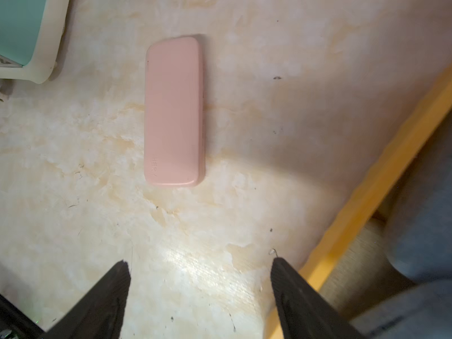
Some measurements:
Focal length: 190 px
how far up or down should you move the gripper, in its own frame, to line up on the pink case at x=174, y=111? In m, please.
0.041 up
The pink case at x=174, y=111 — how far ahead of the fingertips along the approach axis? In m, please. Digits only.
0.156
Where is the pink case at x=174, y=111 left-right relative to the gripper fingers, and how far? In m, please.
0.033 to the left
